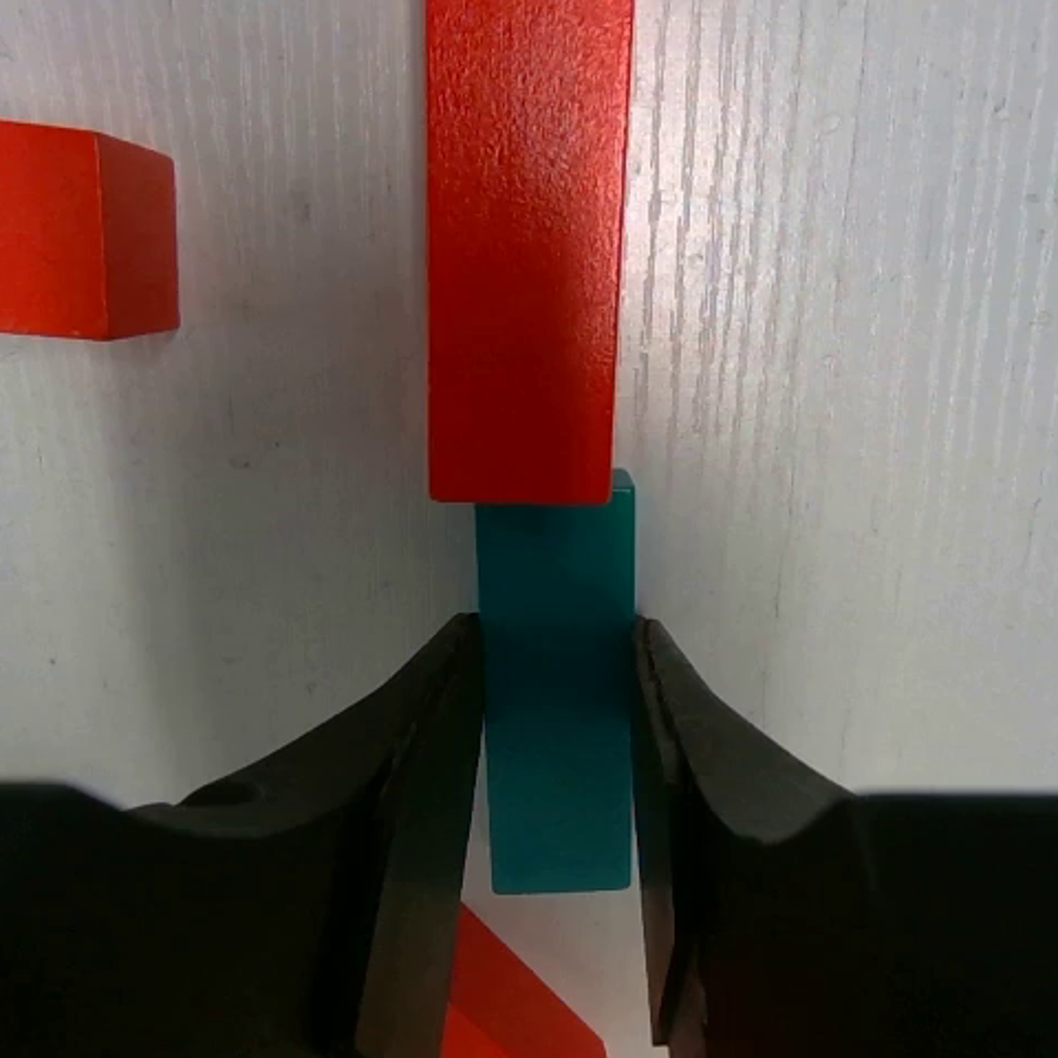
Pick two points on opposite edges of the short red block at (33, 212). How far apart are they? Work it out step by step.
Real span ≈ 2.5 cm
Endpoints: (24, 334), (41, 125)
Apparent span = sqrt((41 - 24)^2 + (334 - 125)^2) = 210 px
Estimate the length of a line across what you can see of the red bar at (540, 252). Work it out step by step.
Real span ≈ 2.4 cm
Endpoints: (430, 252), (620, 252)
Apparent span = 620 - 430 = 190 px
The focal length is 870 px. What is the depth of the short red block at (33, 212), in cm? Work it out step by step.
Depth = focal length * real span / apparent span = 870 * 2.5 / 210 = 10.4 cm
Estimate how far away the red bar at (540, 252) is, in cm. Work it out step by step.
Depth = focal length * real span / apparent span = 870 * 2.4 / 190 = 11.0 cm
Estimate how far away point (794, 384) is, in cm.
14.3
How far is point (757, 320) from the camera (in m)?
0.14
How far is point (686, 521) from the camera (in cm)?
14.8
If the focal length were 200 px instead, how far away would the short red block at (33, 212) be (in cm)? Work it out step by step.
Depth = focal length * real span / apparent span = 200 * 2.5 / 210 = 2.4 cm
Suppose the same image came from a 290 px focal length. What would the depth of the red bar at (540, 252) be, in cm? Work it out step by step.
Depth = focal length * real span / apparent span = 290 * 2.4 / 190 = 3.7 cm
